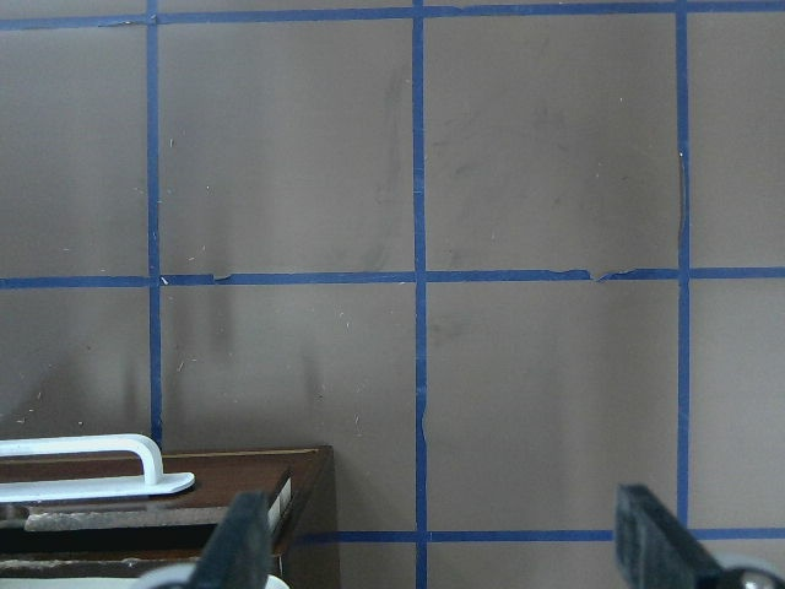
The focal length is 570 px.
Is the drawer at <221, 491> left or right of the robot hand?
Left

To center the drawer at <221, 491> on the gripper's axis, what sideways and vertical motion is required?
14.2 centimetres left, 11.2 centimetres down

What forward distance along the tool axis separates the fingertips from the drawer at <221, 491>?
Around 24.7 centimetres

